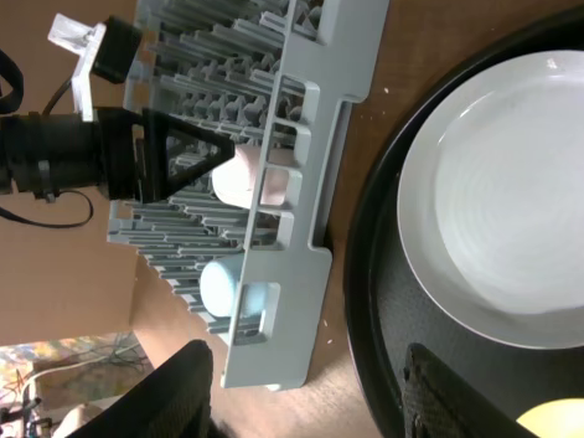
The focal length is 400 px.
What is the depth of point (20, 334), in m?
0.813
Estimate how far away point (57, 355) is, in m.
2.252
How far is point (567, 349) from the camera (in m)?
0.249
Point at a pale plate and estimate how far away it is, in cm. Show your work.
Location: (551, 185)
Opposite edges: (551, 52), (551, 348)
Apparent size = 348 - 52 = 296 px
Physical size ≈ 18.0 cm
Distance from the camera = focal length · physical size / apparent size = 400 · 18.0 / 296 = 24.3 cm
